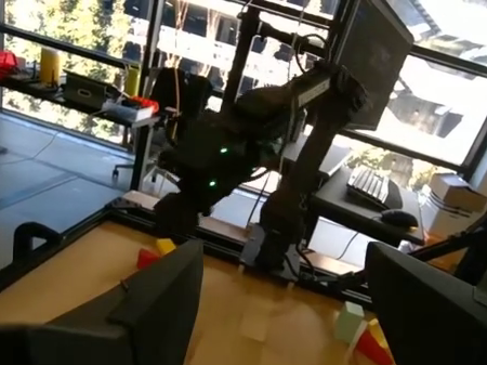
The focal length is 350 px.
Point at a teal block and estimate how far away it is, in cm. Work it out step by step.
Location: (351, 317)
Opposite edges: (340, 339), (358, 304)
Size in the image = sqrt((358 - 340)^2 + (339 - 304)^2) = 39 px
Actual size ≈ 7.0 cm
Distance = focal length * actual size / size in the image = 350 * 7.0 / 39 = 62.8 cm
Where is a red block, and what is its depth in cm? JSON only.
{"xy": [368, 346], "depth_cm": 61.1}
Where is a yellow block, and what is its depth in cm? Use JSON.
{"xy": [161, 244], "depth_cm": 71.3}
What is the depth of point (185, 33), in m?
3.294
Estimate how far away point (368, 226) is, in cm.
108.1
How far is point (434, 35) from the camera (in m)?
3.116
